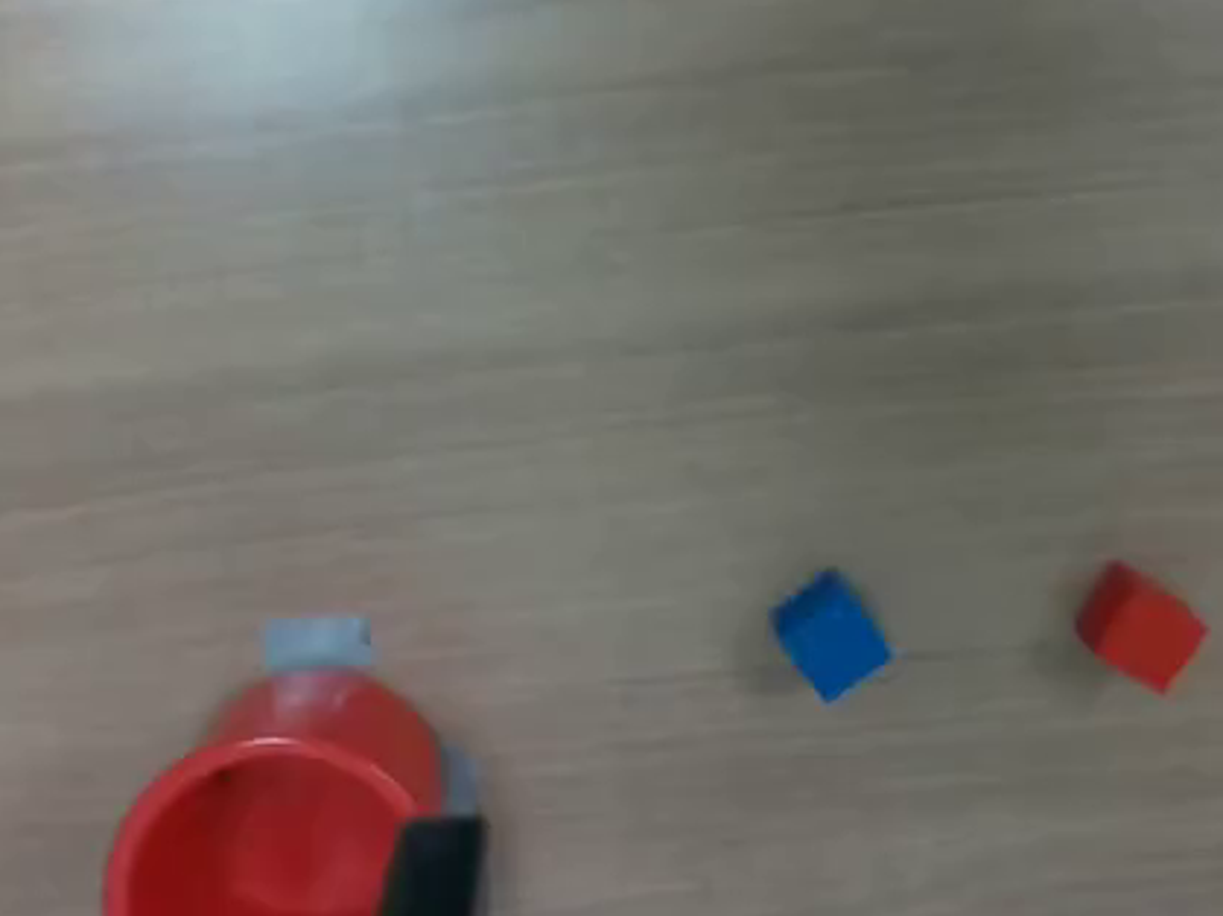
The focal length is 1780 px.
Let's figure out how wide the small dark blue cube at 824,625 is. Report lengths in cm.
2.6 cm
The red plastic cup at 261,841 and the small dark blue cube at 824,625: distance? Report lengths in cm.
19.0 cm
